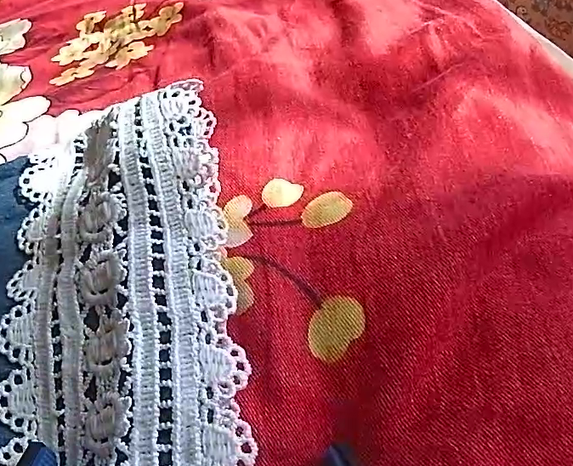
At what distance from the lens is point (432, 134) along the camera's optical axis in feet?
0.569

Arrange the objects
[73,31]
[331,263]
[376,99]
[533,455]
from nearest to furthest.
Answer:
[533,455], [331,263], [376,99], [73,31]

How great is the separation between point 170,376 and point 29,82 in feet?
0.829

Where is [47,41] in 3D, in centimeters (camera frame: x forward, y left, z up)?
(32.8, 16.2, 14.4)

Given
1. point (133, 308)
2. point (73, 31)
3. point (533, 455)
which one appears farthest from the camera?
point (73, 31)

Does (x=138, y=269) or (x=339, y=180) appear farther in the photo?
(x=339, y=180)

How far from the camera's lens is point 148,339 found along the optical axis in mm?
112

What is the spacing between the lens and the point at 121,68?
26.1 cm

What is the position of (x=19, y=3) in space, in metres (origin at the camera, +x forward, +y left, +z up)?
(0.458, 0.261, 0.253)

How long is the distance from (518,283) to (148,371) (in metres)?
0.095

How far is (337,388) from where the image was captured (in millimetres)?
115

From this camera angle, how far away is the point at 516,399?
0.106 m

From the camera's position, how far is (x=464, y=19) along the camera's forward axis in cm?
21.9

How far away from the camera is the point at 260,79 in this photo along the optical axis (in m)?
0.210

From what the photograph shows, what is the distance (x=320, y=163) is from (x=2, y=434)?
0.127 m

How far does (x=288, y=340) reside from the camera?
12.6cm

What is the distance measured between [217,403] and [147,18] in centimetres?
26.3

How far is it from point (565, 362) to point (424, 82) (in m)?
0.124

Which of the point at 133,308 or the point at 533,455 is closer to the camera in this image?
the point at 533,455

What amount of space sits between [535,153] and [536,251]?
0.047 m

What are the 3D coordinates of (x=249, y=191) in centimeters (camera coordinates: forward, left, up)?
(16.8, 1.2, 1.3)

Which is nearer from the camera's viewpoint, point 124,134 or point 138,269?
point 138,269

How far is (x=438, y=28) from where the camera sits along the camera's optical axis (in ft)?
0.706
